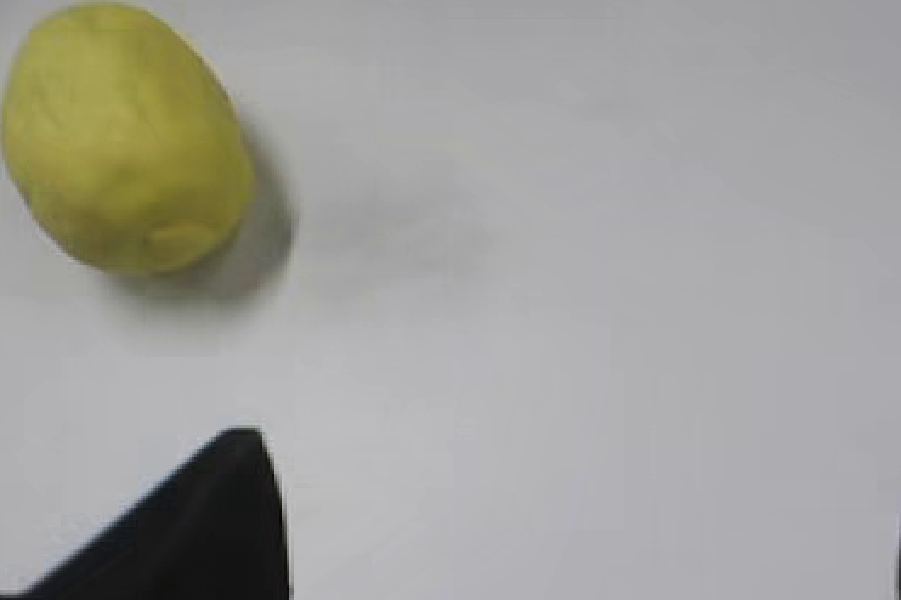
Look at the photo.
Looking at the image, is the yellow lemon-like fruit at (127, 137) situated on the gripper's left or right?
left

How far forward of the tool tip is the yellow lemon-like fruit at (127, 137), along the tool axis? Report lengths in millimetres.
204 millimetres

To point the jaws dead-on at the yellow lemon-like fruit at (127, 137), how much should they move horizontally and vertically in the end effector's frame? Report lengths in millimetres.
120 millimetres to the left / 24 millimetres down

